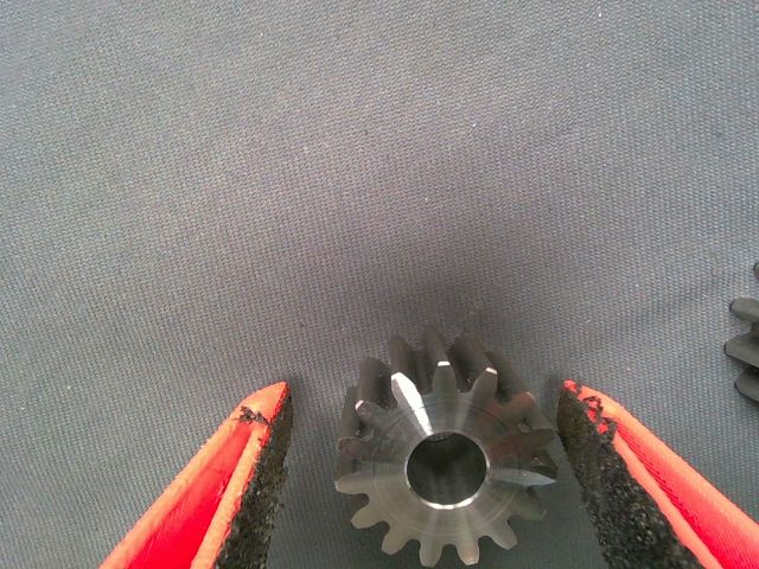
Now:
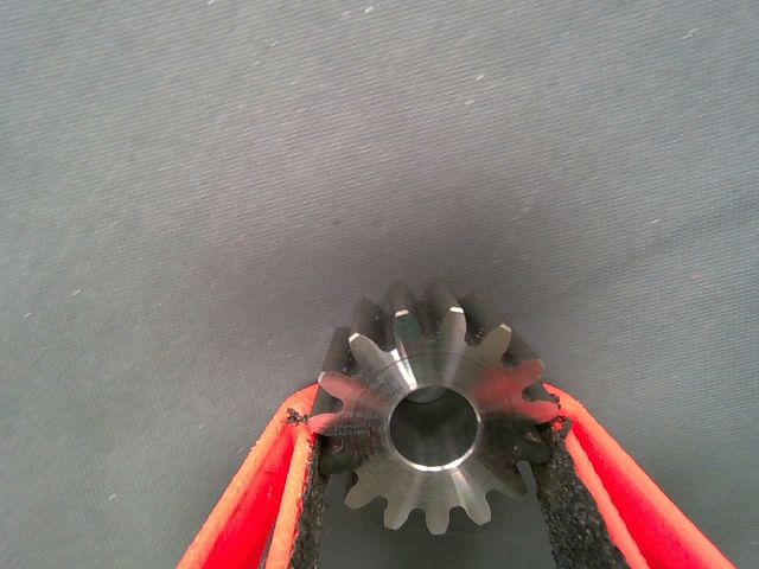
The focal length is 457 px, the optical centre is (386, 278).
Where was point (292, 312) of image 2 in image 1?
hidden
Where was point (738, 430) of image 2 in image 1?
hidden
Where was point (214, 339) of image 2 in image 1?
[194, 436]
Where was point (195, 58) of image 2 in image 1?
[176, 194]
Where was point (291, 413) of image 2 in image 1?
on the gripper
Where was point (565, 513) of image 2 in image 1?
on the gripper
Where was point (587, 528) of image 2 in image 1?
on the gripper
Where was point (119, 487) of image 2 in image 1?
out of view
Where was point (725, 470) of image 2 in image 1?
hidden
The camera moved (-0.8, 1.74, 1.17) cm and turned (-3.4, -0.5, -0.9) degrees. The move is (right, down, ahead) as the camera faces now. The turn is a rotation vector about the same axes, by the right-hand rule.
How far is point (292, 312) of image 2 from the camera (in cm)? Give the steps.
Match in image 1: hidden, so can't triangulate
Estimated depth ≈ 9.8 cm
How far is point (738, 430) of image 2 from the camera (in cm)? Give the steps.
Match in image 1: hidden, so can't triangulate
Estimated depth ≈ 10.3 cm
